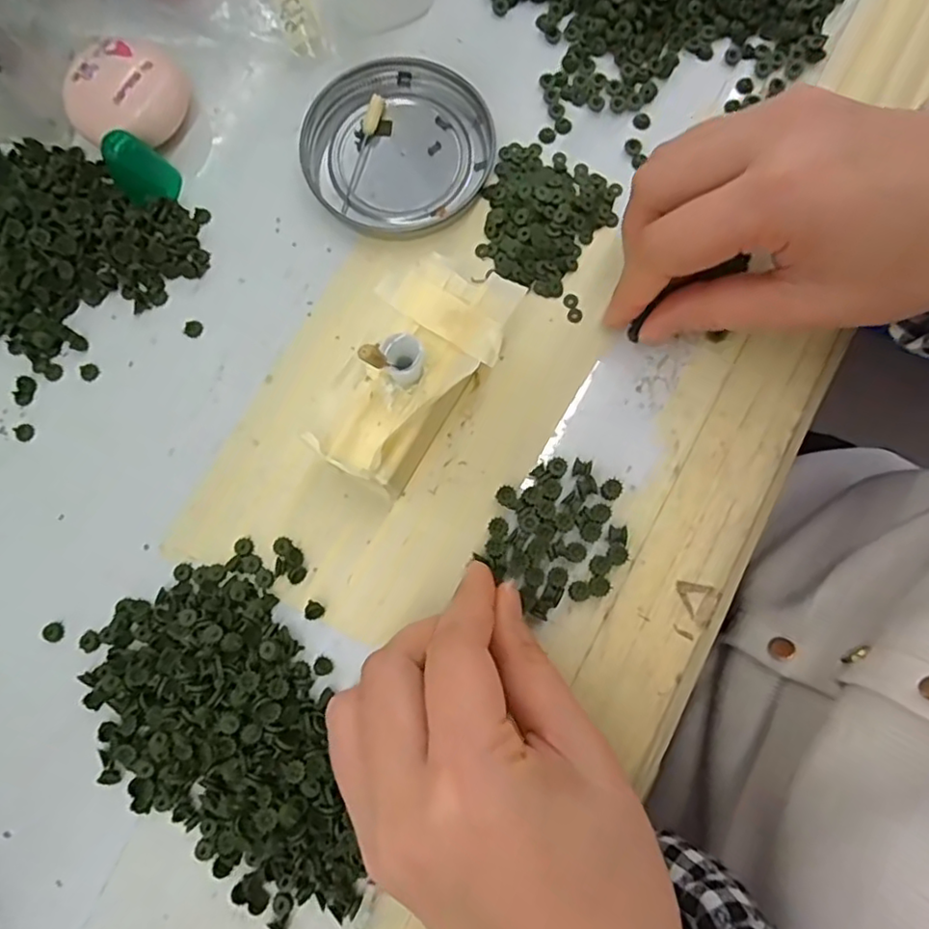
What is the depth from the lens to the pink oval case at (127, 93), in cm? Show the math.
Edge pixels: (62, 93), (191, 93)
Actual size across the line of sight ≈ 5.4 cm
Size in pixels = 191 − 62 = 129 px
Focal length ≈ 630 px
Distance = focal length × actual size / size in pixels = 630 × 5.4 / 129 = 26.4 cm
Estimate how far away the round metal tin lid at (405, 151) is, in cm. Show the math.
Edge pixels: (298, 147), (497, 147)
Actual size across the line of sight ≈ 8.4 cm
Size in pixels = 497 − 298 = 199 px
Distance = focal length × actual size / size in pixels = 630 × 8.4 / 199 = 26.6 cm
